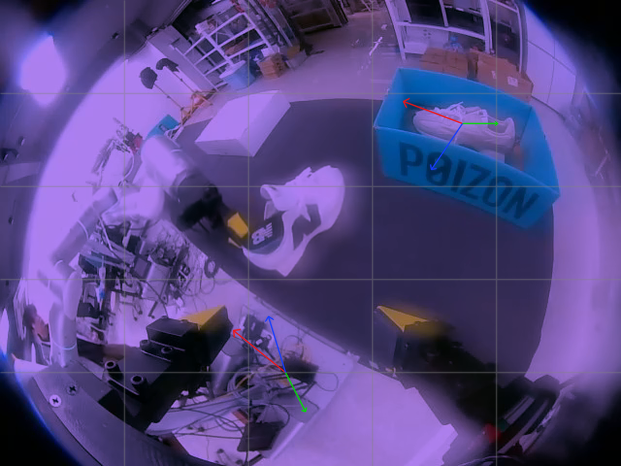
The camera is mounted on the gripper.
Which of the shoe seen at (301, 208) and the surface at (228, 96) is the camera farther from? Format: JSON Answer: {"result": "surface at (228, 96)"}
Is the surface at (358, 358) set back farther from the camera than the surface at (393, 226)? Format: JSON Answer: {"result": true}
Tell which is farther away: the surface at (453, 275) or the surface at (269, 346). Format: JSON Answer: {"result": "surface at (269, 346)"}
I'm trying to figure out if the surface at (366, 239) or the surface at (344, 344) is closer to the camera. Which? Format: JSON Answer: {"result": "surface at (344, 344)"}
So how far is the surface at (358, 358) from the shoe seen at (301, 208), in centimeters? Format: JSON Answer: {"result_cm": 96.2}
